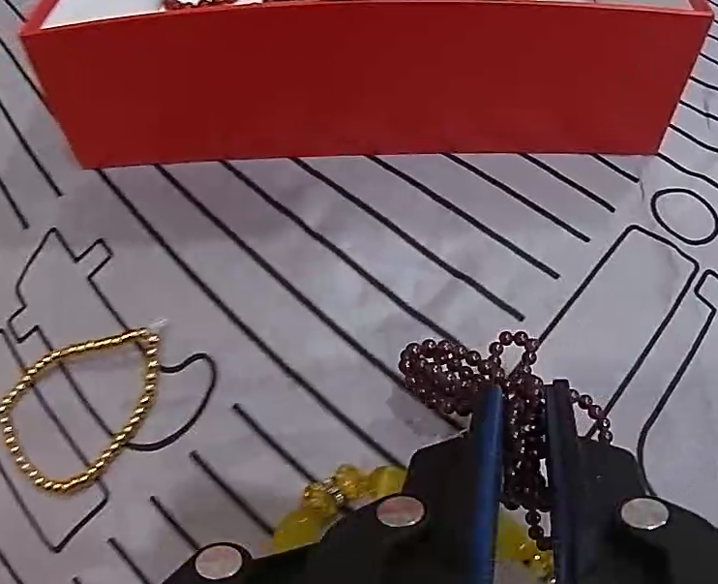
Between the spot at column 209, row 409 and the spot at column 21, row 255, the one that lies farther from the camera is the spot at column 21, row 255.
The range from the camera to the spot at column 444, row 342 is 16.6 cm.
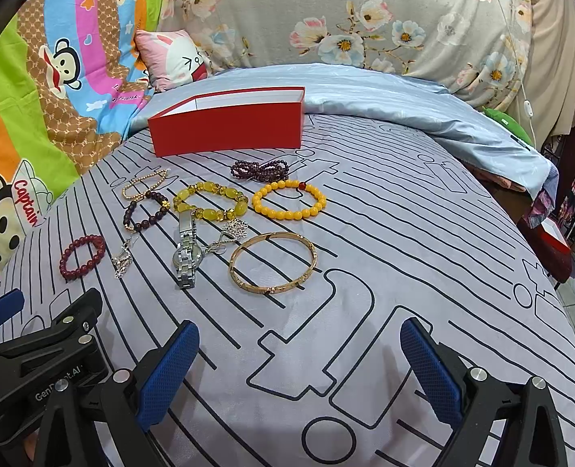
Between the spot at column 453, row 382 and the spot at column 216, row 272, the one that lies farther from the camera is the spot at column 216, row 272.
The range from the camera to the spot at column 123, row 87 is 60.4 cm.
